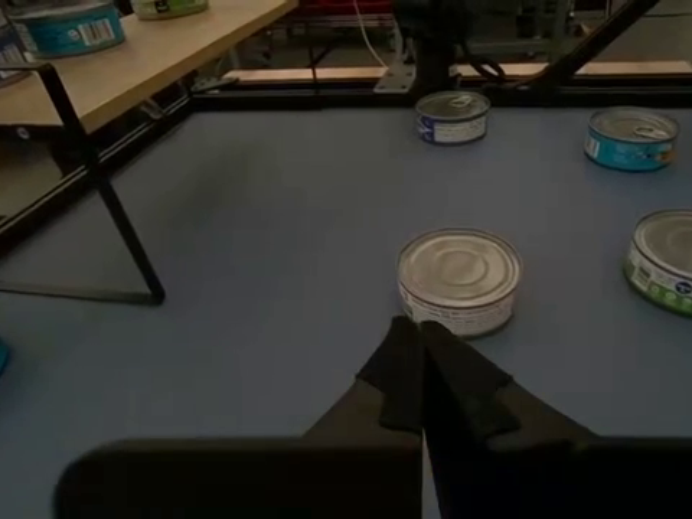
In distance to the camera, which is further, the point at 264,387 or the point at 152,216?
the point at 152,216

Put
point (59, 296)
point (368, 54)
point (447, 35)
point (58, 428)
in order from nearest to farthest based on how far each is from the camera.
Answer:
point (58, 428) → point (59, 296) → point (447, 35) → point (368, 54)

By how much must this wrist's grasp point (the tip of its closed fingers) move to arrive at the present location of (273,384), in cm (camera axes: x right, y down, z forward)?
(-6.5, 5.9, 19.2)

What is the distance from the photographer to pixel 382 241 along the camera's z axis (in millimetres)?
403

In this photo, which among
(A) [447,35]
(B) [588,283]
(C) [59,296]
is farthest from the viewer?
(A) [447,35]

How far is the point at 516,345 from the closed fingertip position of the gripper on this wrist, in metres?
0.211

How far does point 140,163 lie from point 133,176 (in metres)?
0.035

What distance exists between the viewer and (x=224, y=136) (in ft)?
2.073

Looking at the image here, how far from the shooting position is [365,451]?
1.39 inches

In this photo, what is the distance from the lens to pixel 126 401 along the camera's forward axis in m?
0.306

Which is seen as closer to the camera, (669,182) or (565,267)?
(565,267)

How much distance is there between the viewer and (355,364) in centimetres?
30.3

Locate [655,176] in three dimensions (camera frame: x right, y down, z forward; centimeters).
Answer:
(29.8, -8.0, 42.5)

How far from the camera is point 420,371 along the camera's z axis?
7.8cm

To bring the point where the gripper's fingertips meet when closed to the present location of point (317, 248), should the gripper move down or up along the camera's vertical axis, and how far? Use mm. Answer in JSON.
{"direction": "up", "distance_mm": 29}

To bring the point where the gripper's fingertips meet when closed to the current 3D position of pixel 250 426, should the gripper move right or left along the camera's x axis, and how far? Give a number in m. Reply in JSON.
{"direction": "left", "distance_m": 0.075}

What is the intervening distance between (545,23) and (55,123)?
129.39 inches

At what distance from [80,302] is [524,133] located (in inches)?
18.96

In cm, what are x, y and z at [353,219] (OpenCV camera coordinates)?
(0.8, -3.7, 43.5)

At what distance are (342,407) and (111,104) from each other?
1.062ft

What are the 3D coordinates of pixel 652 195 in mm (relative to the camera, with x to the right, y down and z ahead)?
(280, -59, 403)

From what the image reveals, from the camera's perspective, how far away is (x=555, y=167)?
1.514ft

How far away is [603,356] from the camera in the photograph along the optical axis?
0.277 m

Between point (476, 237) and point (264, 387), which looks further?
point (476, 237)

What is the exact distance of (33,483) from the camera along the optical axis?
0.270 meters

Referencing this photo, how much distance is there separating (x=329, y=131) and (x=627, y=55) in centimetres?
296.0

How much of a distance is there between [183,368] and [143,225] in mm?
208
